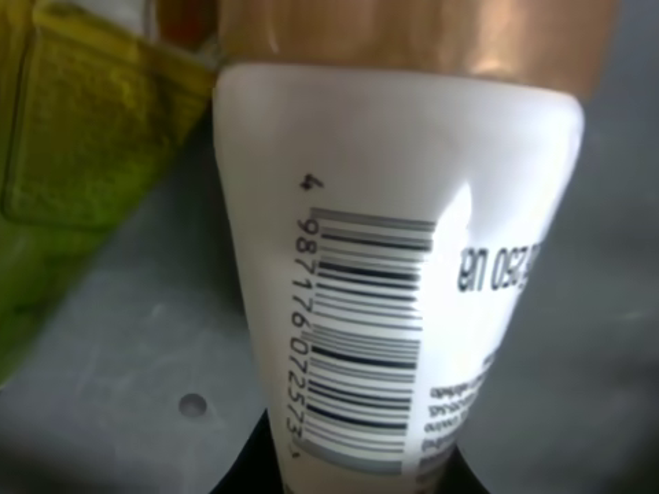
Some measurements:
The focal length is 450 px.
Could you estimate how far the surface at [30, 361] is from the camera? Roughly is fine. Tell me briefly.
11 centimeters.
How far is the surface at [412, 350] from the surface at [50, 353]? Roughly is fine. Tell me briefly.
9 centimeters
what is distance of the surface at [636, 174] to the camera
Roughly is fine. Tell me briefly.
Its depth is about 10 centimeters.
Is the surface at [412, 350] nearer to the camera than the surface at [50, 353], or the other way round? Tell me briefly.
Pretty sure it's the surface at [412, 350].
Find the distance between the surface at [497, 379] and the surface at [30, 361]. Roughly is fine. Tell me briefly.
Somewhere around 12 centimeters.
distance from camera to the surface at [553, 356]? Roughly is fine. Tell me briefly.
Depth: 11 centimeters.
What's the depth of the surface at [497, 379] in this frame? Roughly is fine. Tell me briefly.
Approximately 11 centimeters.
